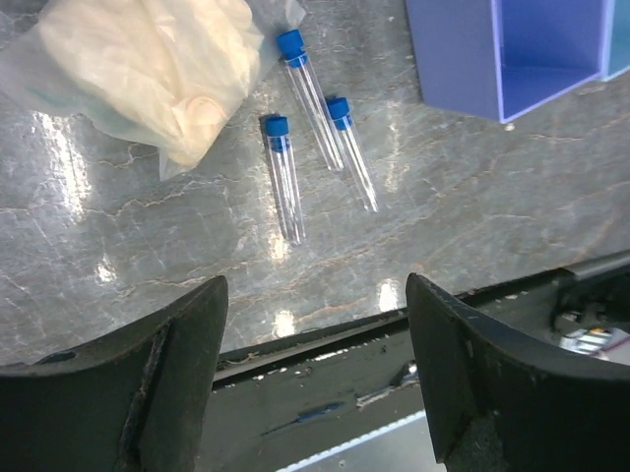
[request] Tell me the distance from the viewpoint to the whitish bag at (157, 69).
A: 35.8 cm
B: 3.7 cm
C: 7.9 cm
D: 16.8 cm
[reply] D
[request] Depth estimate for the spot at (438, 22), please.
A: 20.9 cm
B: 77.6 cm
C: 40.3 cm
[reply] A
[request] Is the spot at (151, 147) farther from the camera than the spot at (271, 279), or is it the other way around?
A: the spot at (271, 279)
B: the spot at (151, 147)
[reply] A
